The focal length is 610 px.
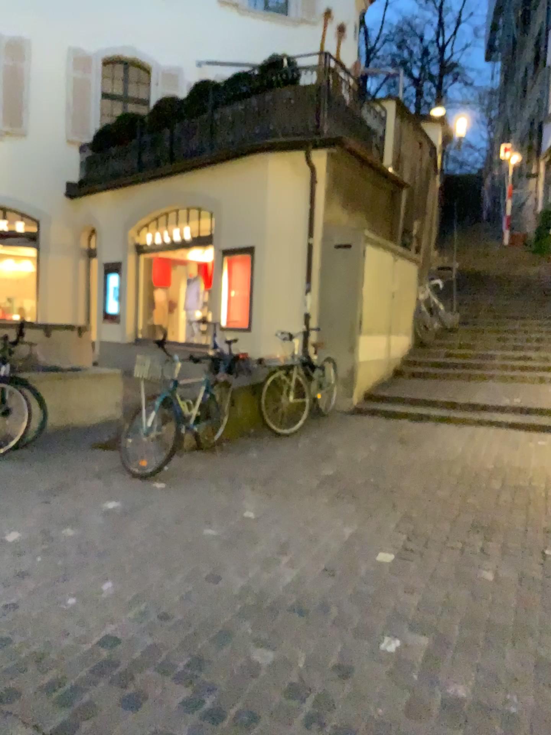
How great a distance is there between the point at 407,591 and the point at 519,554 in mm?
844

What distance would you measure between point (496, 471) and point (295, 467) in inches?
62.1

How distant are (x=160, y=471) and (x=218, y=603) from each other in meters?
1.98

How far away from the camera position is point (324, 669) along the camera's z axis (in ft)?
7.71

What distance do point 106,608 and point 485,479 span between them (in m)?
3.03

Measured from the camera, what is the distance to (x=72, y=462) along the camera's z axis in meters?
4.91

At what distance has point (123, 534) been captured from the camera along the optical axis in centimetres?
357

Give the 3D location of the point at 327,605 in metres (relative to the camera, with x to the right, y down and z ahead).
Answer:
(0.24, 1.13, 2.81)

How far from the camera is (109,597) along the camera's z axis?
2834 mm

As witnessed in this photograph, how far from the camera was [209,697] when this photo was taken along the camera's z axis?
219 cm

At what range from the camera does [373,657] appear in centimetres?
243

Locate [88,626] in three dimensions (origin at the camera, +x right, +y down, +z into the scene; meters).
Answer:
(-0.78, 1.12, 2.59)

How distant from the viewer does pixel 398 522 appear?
12.6 ft

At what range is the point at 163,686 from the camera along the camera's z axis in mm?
2230

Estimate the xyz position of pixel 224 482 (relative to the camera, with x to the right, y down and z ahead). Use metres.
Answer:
(-0.37, 0.91, 4.54)

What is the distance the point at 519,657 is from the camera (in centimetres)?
245

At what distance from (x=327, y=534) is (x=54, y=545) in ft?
5.08
